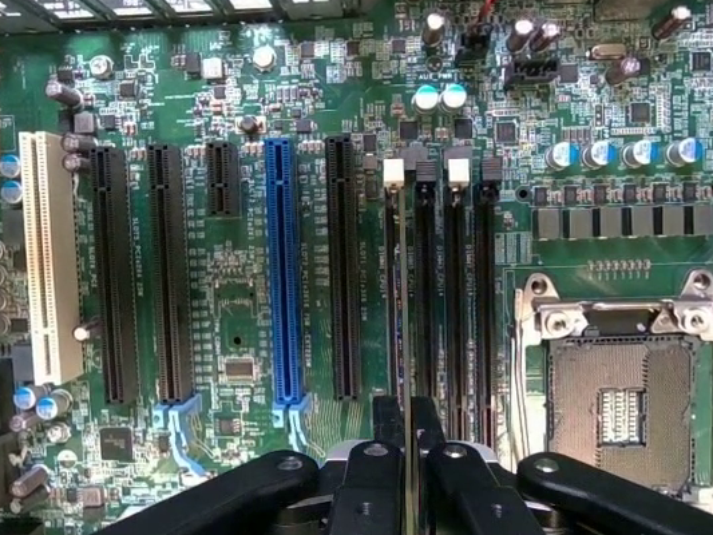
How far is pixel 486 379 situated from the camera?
18.3cm

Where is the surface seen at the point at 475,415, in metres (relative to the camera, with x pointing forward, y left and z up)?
(0.185, -0.042, -0.052)

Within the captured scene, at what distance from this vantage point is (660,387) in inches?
7.16

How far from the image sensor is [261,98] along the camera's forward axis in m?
0.18

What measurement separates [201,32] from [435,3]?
8.2 centimetres

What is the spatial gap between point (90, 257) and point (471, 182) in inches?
5.46

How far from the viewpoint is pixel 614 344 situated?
182 millimetres

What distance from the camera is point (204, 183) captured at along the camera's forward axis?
0.19 metres

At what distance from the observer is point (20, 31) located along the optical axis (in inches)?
7.26

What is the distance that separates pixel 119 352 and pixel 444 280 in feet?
0.38

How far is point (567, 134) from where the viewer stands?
0.587ft

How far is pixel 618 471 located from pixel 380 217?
12.3 cm

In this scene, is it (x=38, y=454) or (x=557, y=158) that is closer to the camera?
(x=557, y=158)

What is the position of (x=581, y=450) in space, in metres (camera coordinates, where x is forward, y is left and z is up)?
(0.184, -0.079, -0.064)

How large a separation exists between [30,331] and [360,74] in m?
0.15

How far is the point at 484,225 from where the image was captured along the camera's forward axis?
0.18 m

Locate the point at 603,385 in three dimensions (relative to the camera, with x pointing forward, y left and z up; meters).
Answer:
(0.183, -0.087, -0.041)

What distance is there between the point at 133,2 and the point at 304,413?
5.89 inches

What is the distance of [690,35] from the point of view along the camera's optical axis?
176 mm
